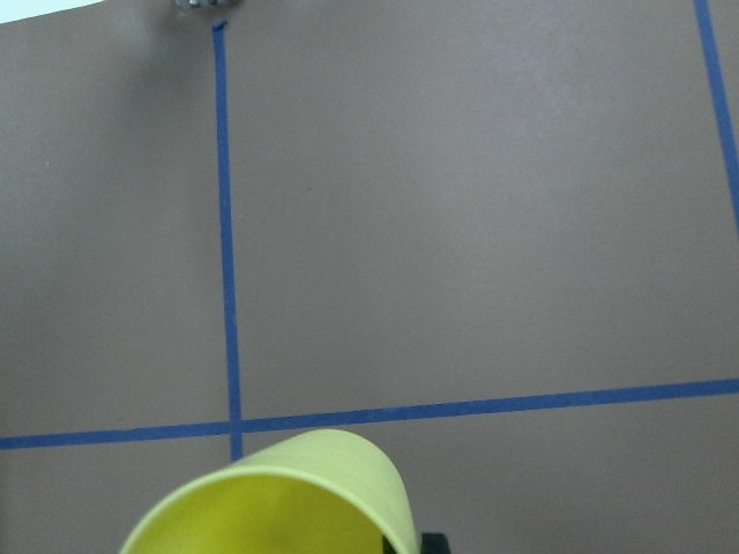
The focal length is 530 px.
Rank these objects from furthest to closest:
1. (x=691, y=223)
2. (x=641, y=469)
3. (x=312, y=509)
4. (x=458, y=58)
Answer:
(x=458, y=58) → (x=691, y=223) → (x=641, y=469) → (x=312, y=509)

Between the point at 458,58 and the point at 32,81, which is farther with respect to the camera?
the point at 32,81

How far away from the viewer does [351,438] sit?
192 mm

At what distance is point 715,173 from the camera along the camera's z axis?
0.412m

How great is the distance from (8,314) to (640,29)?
59.5cm

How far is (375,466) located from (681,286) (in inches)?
13.03

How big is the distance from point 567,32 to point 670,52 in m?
0.083

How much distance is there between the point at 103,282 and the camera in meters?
0.462

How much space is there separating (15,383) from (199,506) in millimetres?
404

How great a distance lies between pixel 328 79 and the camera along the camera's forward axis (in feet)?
1.546

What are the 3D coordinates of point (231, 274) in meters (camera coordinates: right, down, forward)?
(-0.116, -0.001, 0.449)

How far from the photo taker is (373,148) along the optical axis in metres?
0.454

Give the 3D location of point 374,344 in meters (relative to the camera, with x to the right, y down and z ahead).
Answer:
(0.004, 0.055, 0.423)

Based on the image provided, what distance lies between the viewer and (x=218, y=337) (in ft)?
1.444

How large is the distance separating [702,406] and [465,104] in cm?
29.5

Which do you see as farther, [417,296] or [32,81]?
[32,81]

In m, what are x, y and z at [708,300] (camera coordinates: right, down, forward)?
(0.253, 0.019, 0.397)

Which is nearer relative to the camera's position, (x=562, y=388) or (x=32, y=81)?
(x=562, y=388)

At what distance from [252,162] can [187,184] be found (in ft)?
0.200

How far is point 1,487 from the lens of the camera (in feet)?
1.443

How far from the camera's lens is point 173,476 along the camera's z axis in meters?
0.424

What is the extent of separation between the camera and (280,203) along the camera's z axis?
0.455 meters

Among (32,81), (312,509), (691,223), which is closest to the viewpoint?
(312,509)
